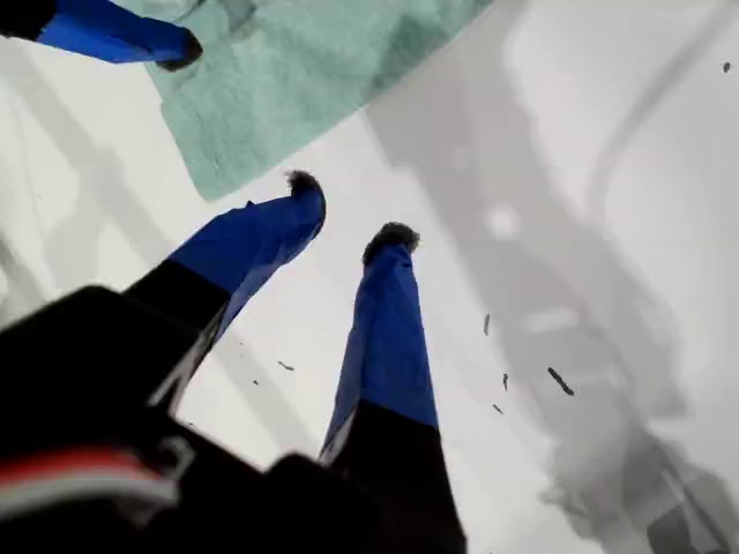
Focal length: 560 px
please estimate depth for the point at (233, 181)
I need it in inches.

11.9

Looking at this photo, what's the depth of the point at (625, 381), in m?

0.242

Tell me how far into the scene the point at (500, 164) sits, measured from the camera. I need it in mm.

230

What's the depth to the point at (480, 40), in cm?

21.4

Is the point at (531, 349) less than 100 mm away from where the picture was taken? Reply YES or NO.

NO

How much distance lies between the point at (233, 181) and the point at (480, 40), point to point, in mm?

148

